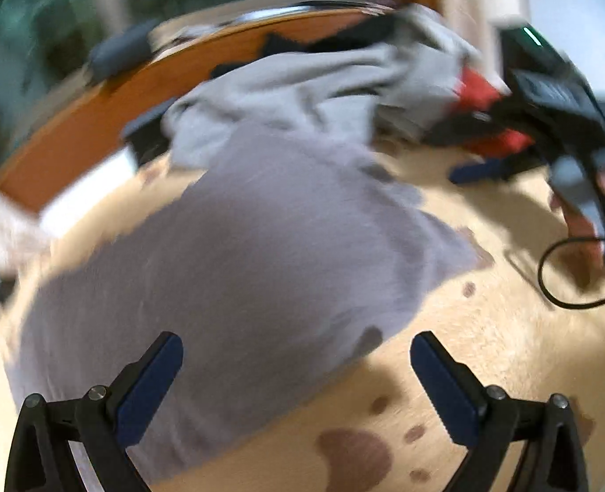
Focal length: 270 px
What distance separates the spot at (132, 101) from the camera (inches)? A rough figure will do.
=> 12 inches
I need to know which is nearer the camera, the spot at (437, 358) or the spot at (428, 293).
=> the spot at (437, 358)
Find the depth of the spot at (120, 234). (in inches) A rough figure will do.
=> 11 inches
